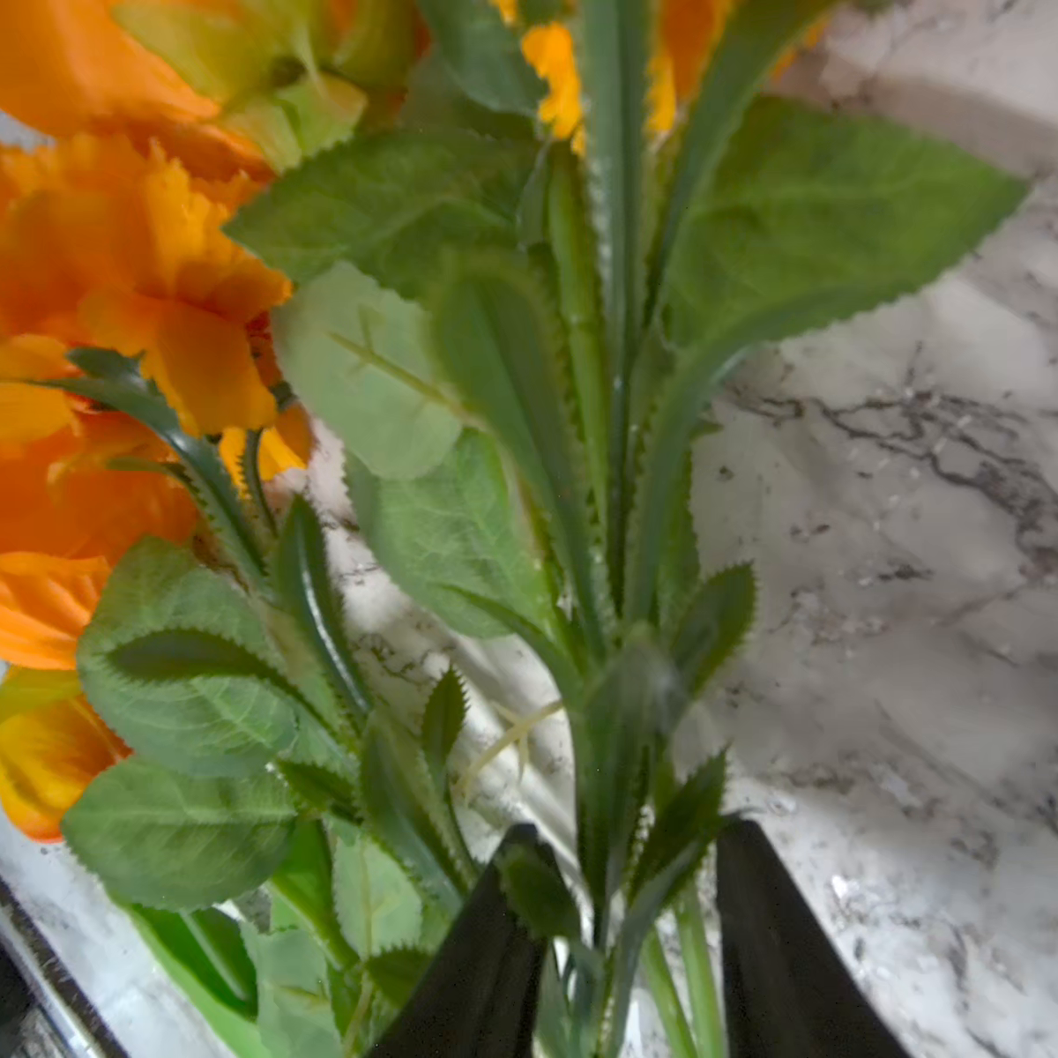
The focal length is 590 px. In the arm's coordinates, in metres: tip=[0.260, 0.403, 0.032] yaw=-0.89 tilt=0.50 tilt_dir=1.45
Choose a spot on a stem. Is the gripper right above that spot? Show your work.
Stem: at (667, 1016)
Going straight down, the gripper lands at: (620, 862)
Error right in the image ≈ 0.002 m
Error up in the image ≈ -0.042 m
Image right, in the arm's axes = (cos(yaw), sin(yaw)) = (cos(-0.89), sin(-0.89)) = (0.629, -0.777)
Image up, in the arm's axes = (-sin(yaw), cos(yaw)) = (0.777, 0.629)
Move = error right × image right + error up × image up = 0.002 × (0.629, -0.777) + (-0.042) × (0.777, 0.629) = (-0.031, -0.028) m
Goal = tip + move = (0.260, 0.403) + (-0.031, -0.028) = (0.229, 0.375) m
Length of the move = √((-0.031)² + (-0.028)²) = 0.042 m
Lined up (within 0.02 m)? 0.042 ≥ 0.02, so no
